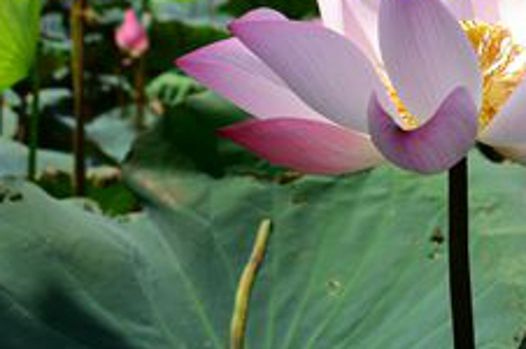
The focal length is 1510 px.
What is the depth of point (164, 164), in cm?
99.7
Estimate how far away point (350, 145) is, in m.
0.65
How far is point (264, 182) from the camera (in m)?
0.96
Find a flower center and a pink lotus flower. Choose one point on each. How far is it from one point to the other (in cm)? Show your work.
Flower center: pixel (489, 66), depth ~ 72.1 cm
Pink lotus flower: pixel (452, 68), depth ~ 64.6 cm
Difference across the image ~ 1.8 cm
Depth difference = 72.1 - 64.6 = 7.5 cm
Distance = sqrt(difference across the image**2 + depth difference**2) = sqrt(1.8**2 + 7.5**2) = 7.7 cm
